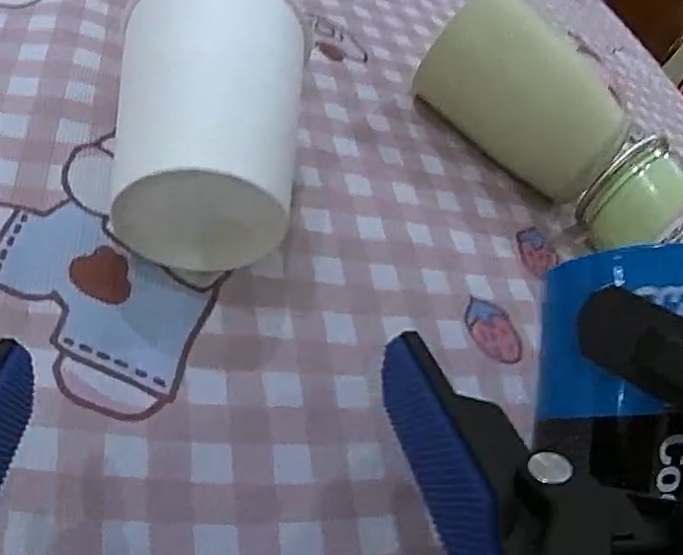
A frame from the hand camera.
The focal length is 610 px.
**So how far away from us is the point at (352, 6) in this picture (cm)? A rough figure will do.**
37 cm

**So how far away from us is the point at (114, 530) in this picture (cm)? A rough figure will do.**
14 cm

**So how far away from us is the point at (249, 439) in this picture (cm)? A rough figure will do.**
17 cm

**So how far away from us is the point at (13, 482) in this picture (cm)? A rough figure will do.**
13 cm

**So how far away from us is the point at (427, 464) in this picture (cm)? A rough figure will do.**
10 cm

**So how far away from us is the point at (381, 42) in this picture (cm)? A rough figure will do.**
36 cm

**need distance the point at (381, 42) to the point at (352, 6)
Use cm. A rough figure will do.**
4 cm

